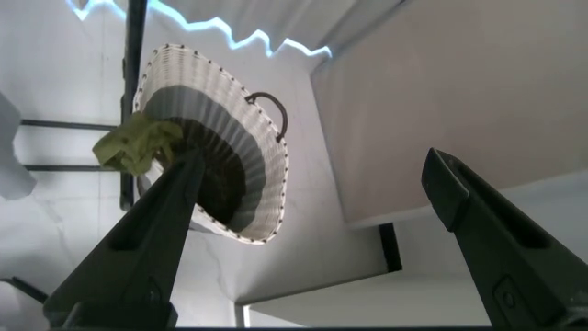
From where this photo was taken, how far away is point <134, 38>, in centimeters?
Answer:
49.6 cm, roughly.
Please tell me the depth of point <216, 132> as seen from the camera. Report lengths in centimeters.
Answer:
99.5 cm or so.
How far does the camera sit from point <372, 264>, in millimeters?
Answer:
Approximately 1405 mm.
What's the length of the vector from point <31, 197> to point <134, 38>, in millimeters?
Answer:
About 673 mm apart.
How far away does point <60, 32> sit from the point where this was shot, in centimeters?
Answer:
Roughly 100.9 cm.
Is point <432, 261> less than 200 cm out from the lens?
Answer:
Yes
